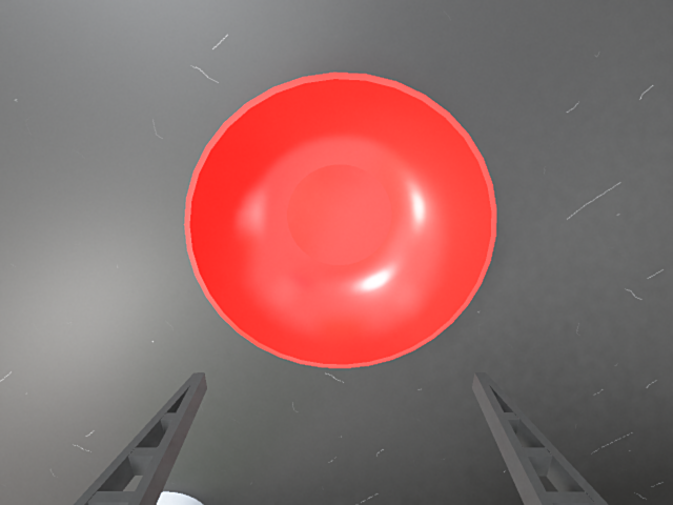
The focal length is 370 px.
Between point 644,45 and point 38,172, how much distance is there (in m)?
0.430

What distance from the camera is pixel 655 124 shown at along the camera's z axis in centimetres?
26.6

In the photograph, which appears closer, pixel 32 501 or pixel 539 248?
pixel 539 248

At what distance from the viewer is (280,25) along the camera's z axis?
24.0 cm

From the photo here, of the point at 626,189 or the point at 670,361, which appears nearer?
the point at 626,189

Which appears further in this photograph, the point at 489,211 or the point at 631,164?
the point at 631,164

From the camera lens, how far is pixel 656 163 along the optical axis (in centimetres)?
27.7

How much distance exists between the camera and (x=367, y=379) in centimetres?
34.9

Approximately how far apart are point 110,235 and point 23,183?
0.068 metres

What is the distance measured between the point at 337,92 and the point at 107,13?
15.8 cm

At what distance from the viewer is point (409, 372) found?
347 mm

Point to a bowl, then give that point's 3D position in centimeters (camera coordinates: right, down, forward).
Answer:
(341, 220), at (0.4, -2.5, 28.6)

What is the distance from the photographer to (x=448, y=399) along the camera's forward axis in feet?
1.180

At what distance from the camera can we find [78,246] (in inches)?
11.62

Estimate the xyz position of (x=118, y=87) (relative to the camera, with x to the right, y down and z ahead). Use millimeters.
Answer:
(-148, -112, 252)

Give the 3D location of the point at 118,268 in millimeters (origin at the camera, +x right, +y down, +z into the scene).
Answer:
(-177, 13, 303)

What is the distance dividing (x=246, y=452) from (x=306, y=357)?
187 millimetres

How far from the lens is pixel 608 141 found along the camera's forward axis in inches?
10.63
